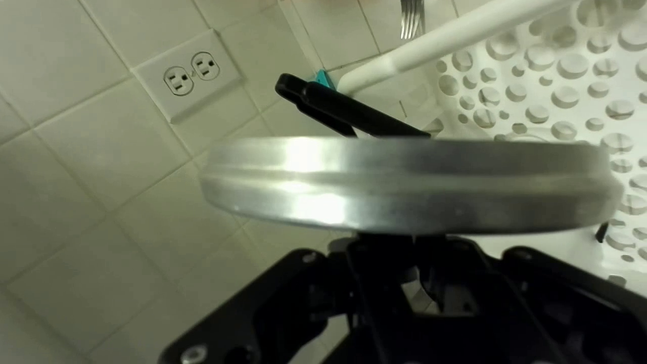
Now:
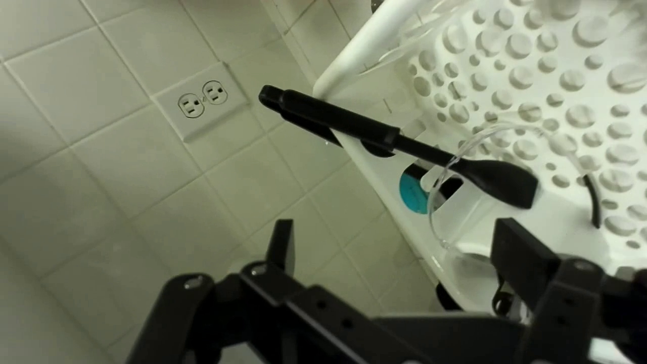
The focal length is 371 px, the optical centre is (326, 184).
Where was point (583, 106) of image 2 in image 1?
[619, 134]
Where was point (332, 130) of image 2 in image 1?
[354, 128]
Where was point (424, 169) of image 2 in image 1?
hidden
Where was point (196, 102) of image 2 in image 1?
[184, 77]
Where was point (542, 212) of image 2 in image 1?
hidden
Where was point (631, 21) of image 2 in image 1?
out of view
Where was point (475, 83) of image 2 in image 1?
[510, 92]
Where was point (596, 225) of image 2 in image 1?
[599, 238]
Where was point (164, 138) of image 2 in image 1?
[147, 118]
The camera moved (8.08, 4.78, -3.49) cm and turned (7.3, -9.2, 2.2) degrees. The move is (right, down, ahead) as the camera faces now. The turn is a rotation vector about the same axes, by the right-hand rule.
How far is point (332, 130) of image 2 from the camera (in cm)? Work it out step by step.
Same point in image 1: (354, 128)
Lens distortion: small
With the camera's turn undone = (354, 128) rotated by (-7.3, 9.2, -2.2) degrees = (413, 173)
Shift in x = 413 - 332 = 81 px
Pixels from centre = 413 - 326 = 87 px
Depth = (focal length * move right - pixels from centre * move ahead) / shift = (371 * 8.08 - 87 * (-3.49)) / 81 = (2997.68 - (-303.63)) / 81 = 3301.31 / 81 = 40.8 cm
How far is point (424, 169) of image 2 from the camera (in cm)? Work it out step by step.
Same point in image 1: hidden, so can't triangulate
Estimated depth: about 42.4 cm
